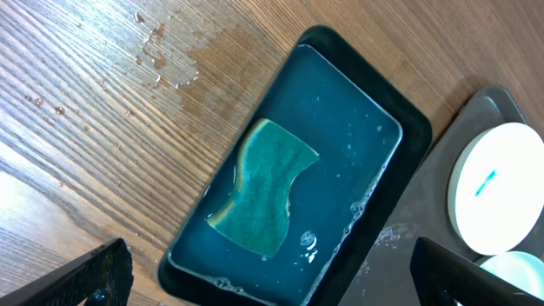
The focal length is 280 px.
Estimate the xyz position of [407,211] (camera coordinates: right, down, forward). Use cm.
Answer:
(17.1, 7.4, 35.6)

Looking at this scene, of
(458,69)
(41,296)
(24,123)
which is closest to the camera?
(41,296)

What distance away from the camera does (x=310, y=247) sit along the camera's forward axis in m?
0.31

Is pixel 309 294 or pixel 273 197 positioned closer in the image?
pixel 273 197

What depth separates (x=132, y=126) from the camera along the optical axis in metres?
0.24

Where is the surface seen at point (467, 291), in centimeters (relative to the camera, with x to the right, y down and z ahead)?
(4.8, 3.4, 6.8)

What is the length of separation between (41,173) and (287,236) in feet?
0.75

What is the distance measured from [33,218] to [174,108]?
0.479 feet

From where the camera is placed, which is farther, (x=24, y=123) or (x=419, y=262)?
(x=24, y=123)

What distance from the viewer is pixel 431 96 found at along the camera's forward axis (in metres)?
0.35

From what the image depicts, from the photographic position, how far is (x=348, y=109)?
306 millimetres

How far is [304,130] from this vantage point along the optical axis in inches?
11.57

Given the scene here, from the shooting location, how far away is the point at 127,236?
0.835ft

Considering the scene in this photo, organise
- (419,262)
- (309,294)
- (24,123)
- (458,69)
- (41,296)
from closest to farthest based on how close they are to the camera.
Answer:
1. (41,296)
2. (419,262)
3. (24,123)
4. (309,294)
5. (458,69)

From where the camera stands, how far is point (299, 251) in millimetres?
310

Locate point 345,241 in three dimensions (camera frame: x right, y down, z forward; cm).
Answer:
(8.5, 10.2, 32.4)

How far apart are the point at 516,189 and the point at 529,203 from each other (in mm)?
33

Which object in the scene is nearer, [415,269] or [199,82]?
[415,269]

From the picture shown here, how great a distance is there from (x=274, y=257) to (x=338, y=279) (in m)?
0.08

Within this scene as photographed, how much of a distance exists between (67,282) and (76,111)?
207 mm

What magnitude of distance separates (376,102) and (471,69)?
0.517 feet

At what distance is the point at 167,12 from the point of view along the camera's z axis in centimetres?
24.2

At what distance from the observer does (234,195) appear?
0.861 ft
